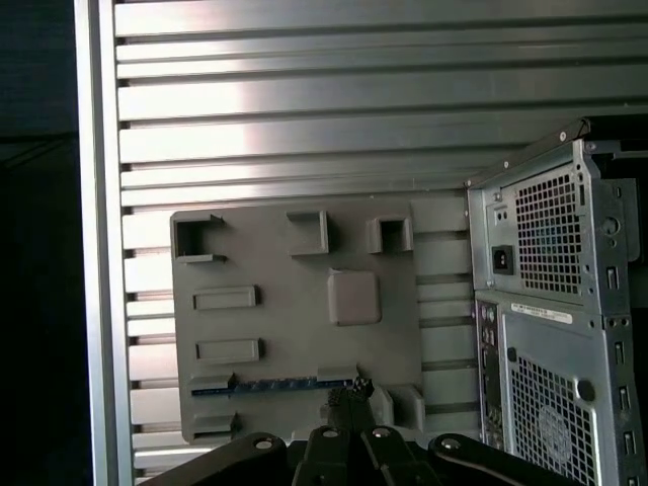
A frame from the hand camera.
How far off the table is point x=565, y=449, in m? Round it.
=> 0.13
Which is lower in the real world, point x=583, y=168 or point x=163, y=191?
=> point x=163, y=191
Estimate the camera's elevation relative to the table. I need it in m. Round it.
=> 0.37
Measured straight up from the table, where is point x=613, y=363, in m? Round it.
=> 0.17
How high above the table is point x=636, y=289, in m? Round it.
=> 0.16
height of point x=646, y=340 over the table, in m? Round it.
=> 0.16
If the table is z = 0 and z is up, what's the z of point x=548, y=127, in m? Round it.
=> 0.00
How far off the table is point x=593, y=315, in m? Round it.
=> 0.16
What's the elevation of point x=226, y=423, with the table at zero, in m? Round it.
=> 0.03
